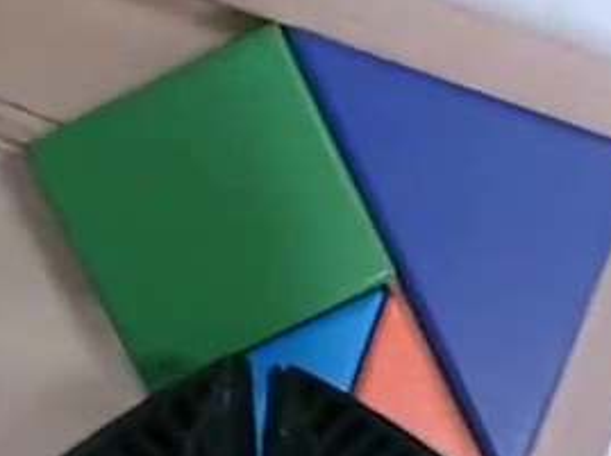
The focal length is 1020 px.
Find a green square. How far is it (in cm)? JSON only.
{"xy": [207, 203], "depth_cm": 12.6}
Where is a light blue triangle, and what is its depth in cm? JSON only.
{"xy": [330, 348], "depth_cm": 12.8}
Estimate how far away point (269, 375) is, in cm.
12.6
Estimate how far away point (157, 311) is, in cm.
12.8
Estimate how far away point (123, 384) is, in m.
0.136
